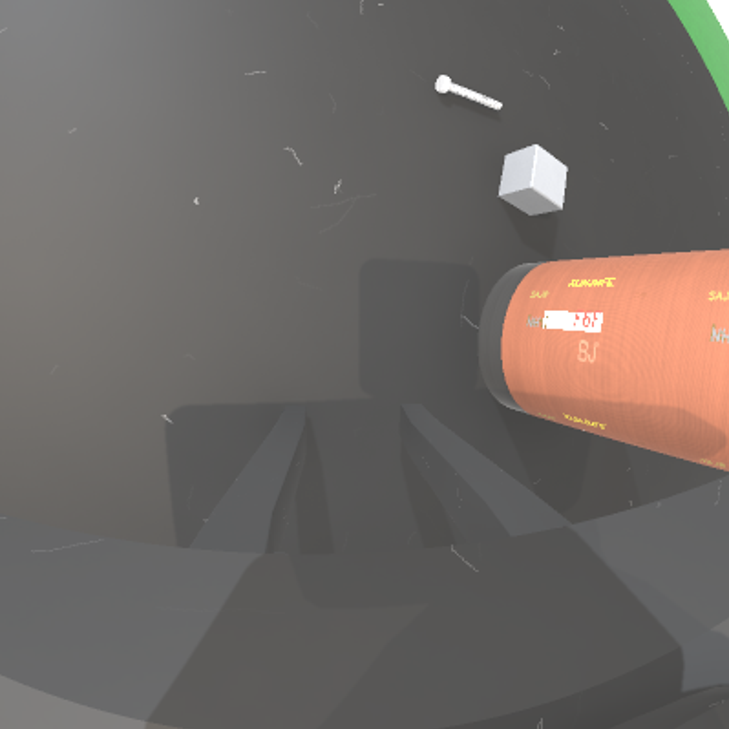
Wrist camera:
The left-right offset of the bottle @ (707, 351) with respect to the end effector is 8.5 centimeters right.
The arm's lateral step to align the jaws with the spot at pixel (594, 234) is 13.7 centimeters right.
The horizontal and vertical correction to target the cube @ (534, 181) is 7.5 centimeters right and 8.6 centimeters up.
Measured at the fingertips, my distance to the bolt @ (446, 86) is 13.6 centimeters.
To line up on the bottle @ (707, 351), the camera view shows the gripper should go up.
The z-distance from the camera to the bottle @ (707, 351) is 7.7 centimeters.
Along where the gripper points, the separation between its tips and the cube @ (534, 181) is 2.1 centimeters.
